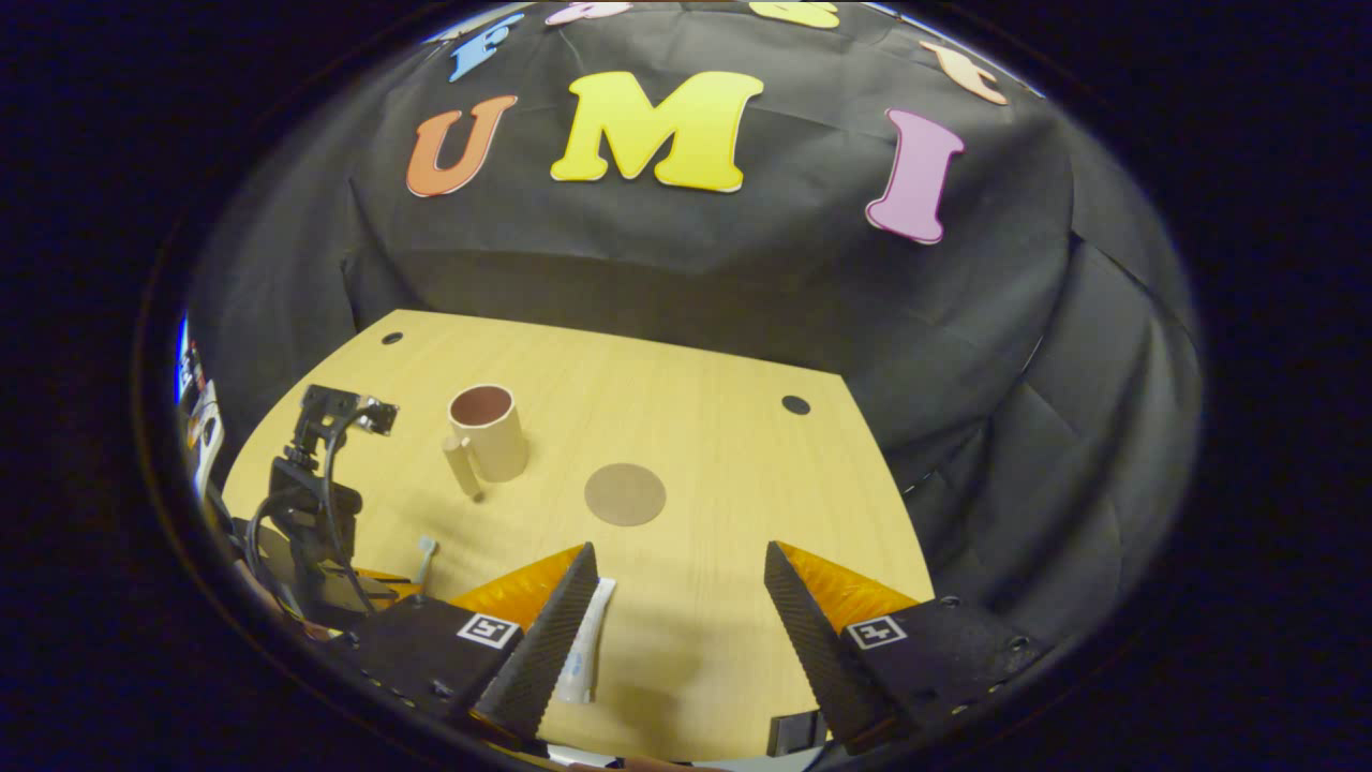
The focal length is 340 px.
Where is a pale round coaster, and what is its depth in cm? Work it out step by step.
Location: (626, 491)
Opposite edges: (584, 494), (665, 494)
Span in pixels = 665 - 584 = 81 px
Actual span ≈ 9.1 cm
Depth = focal length * actual span / span in pixels = 340 * 9.1 / 81 = 38.2 cm
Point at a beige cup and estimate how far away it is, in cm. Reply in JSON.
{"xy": [488, 446], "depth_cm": 30.3}
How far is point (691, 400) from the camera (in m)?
0.543
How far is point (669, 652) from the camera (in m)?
0.221
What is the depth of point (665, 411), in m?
0.509
